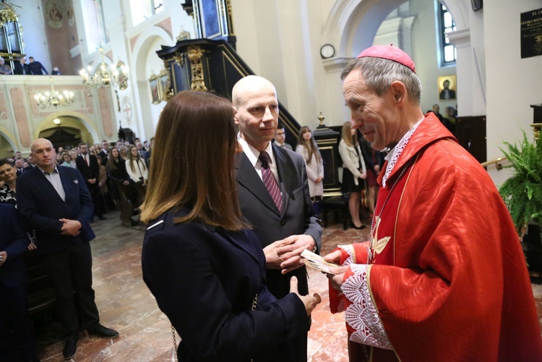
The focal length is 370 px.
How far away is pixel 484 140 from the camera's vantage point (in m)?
5.91

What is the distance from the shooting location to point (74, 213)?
10.7ft

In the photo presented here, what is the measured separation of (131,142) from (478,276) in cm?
1474

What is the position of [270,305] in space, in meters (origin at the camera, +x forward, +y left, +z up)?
(1.21, 0.00, -0.40)

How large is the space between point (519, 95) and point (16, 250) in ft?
18.7

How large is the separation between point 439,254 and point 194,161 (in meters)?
0.75

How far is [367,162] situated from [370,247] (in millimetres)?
4432

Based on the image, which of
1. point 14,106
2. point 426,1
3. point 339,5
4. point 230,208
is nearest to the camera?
point 230,208

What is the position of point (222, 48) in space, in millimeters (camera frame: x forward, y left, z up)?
(6949, 891, 2460)

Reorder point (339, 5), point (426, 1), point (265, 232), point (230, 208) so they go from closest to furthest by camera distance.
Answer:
1. point (230, 208)
2. point (265, 232)
3. point (339, 5)
4. point (426, 1)

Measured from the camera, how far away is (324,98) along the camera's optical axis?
8273 millimetres

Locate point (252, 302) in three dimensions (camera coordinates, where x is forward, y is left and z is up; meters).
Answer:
(1.18, 0.06, -0.38)

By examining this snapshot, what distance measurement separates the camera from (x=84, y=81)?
11711mm

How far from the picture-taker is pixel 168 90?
712cm

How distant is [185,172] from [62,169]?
2.71 meters

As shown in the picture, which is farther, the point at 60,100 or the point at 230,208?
the point at 60,100

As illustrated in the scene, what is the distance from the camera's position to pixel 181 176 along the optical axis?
3.65ft

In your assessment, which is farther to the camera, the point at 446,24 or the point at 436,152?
the point at 446,24

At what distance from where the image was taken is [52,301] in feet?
11.2

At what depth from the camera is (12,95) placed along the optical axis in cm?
1589

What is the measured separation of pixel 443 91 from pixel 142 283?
507 inches

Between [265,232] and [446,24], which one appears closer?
[265,232]

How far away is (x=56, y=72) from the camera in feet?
58.8
